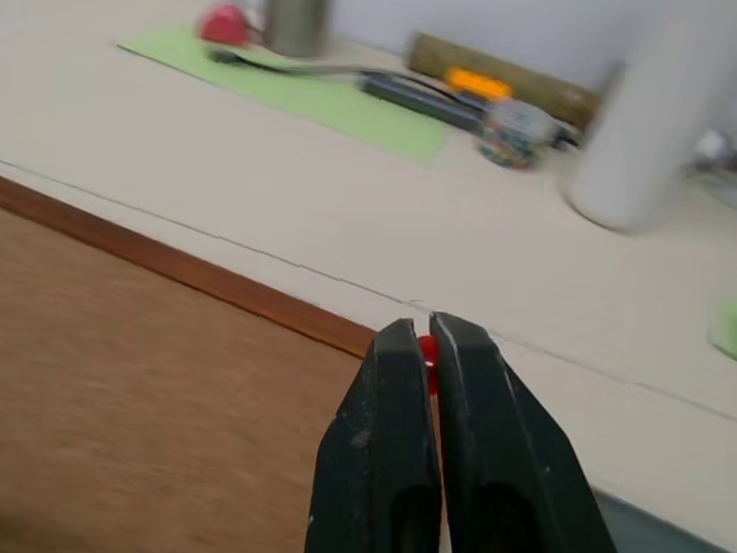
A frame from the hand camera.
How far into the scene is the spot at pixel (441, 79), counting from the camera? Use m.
0.553 m.
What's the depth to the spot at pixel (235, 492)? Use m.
0.170 m.
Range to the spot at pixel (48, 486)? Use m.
0.159 m.
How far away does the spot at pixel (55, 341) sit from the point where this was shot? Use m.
0.198 m.
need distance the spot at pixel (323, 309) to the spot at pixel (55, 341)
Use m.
0.119 m.
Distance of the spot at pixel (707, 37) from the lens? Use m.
0.302 m.
